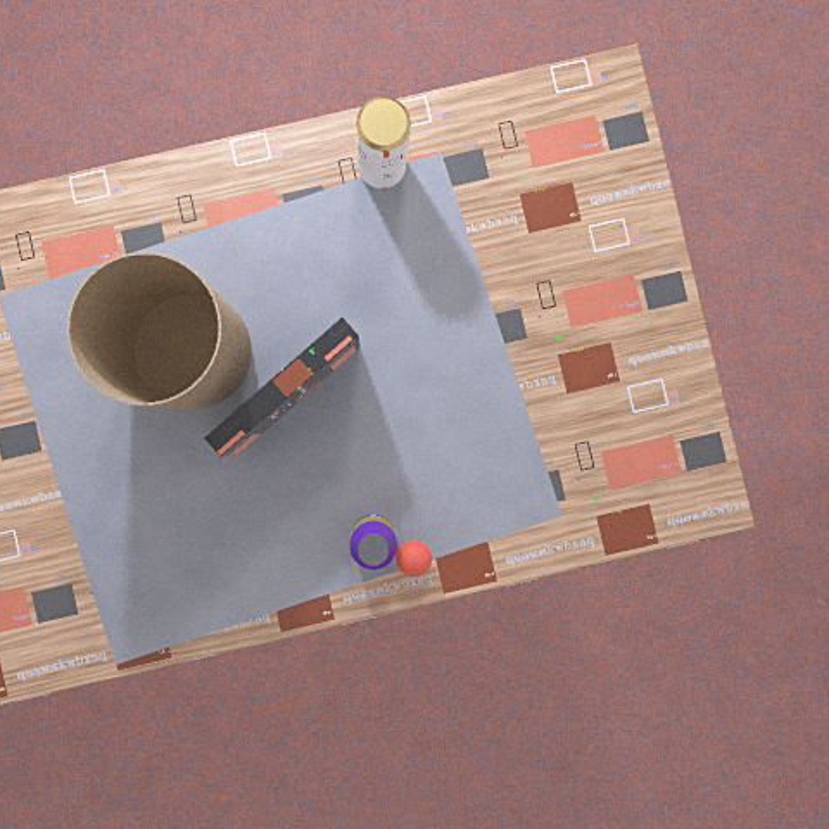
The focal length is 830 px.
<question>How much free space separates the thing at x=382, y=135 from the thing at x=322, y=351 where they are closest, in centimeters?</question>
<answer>Approximately 16.3 cm</answer>
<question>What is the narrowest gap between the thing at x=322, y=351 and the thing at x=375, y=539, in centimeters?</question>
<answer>Approximately 14.3 cm</answer>
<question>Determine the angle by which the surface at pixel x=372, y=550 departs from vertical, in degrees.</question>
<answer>Approximately 89°</answer>
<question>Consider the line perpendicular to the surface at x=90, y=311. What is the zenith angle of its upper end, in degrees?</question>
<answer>Approximately 90°</answer>
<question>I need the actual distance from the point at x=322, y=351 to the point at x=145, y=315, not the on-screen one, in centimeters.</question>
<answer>Approximately 23.5 cm</answer>
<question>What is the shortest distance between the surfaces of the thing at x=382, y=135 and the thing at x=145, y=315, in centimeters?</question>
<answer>Approximately 20.3 cm</answer>
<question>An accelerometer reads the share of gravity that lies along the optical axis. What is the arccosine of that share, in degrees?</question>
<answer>Approximately 3°</answer>
